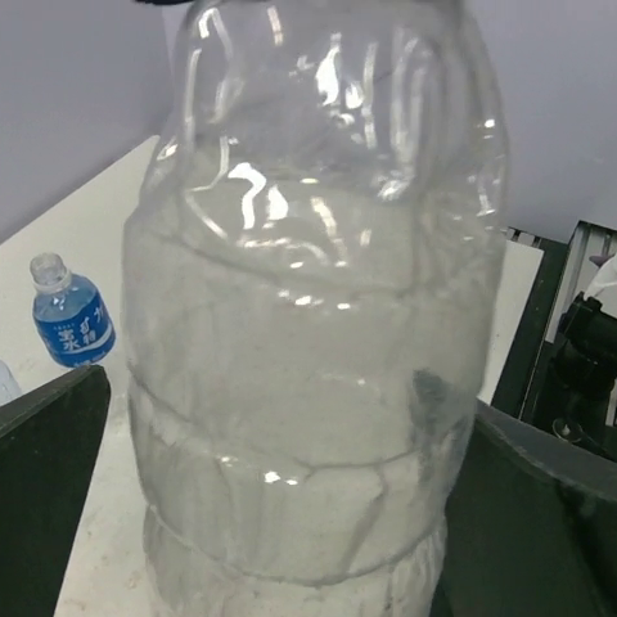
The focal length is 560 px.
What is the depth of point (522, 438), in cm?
9.6
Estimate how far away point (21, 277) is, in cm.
76.5
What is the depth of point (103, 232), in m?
0.833
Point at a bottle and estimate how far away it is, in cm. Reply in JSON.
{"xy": [72, 320], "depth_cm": 48.9}
